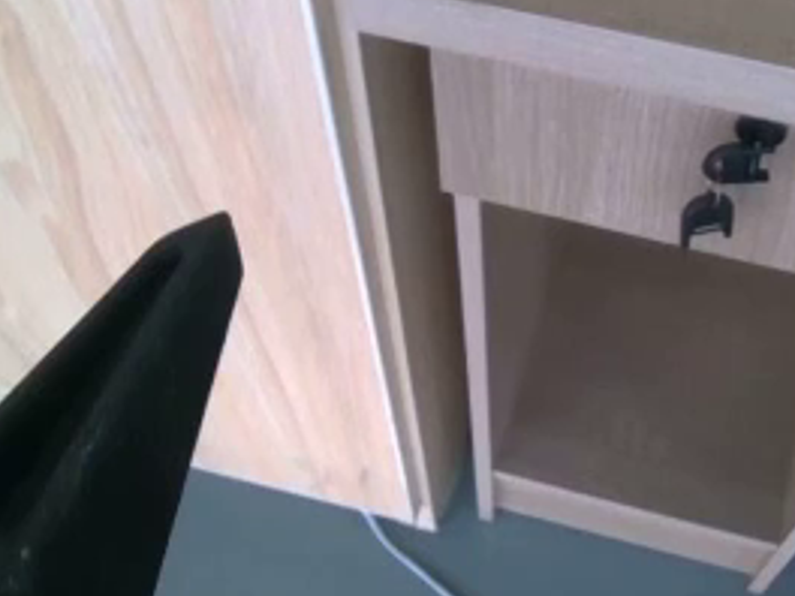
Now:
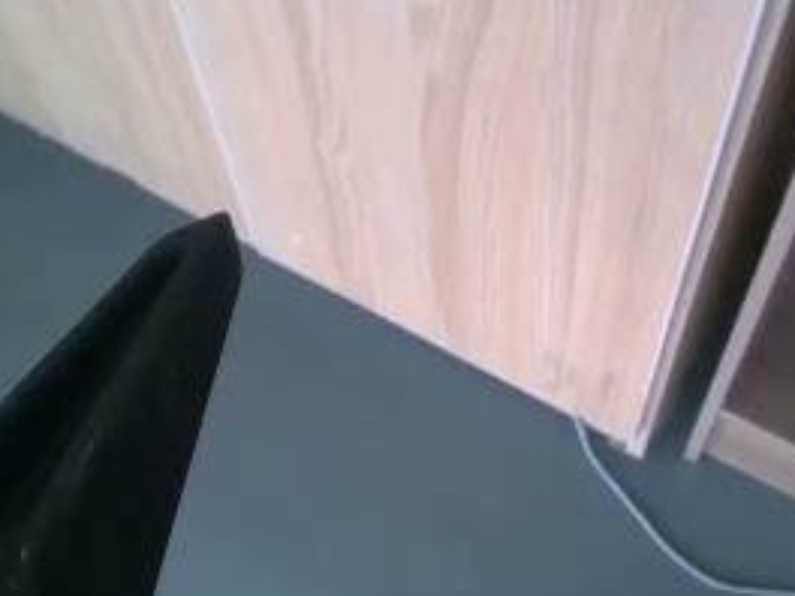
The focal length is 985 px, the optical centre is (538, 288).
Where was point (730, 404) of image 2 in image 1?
[500, 465]
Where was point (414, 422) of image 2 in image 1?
[194, 544]
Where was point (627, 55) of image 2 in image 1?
[226, 182]
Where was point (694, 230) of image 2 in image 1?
[372, 332]
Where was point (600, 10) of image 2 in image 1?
[177, 143]
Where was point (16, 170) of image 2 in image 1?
out of view
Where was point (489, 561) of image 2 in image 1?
out of view
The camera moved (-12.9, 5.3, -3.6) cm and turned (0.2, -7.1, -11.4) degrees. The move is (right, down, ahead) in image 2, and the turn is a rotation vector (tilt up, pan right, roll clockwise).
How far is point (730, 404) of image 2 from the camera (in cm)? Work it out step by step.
Same point in image 1: (500, 465)
Lens distortion: small
Corrected for the turn = (500, 465) rotated by (-0.2, 7.1, 11.4) degrees = (587, 470)
Parallax in x = 587 - 730 = -143 px
Pixels from centre = 587 - 538 = 49 px
Depth = (focal length * move right - pixels from centre * move ahead) / parallax = (985 * (-12.9) - 49 * (-3.6)) / (-143) = (-12706.5 - (-176.4)) / (-143) = -12530.1 / (-143) = 87.6 cm
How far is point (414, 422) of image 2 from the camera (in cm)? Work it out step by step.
Same point in image 1: (194, 544)
Lens distortion: small
Corrected for the turn = (194, 544) rotated by (-0.2, 7.1, 11.4) degrees = (283, 479)
Parallax in x = 283 - 414 = -131 px
Pixels from centre = 283 - 538 = -255 px
Depth = (focal length * move right - pixels from centre * move ahead) / parallax = (985 * (-12.9) - (-255) * (-3.6)) / (-131) = (-12706.5 - 918) / (-131) = -13624.5 / (-131) = 104.0 cm
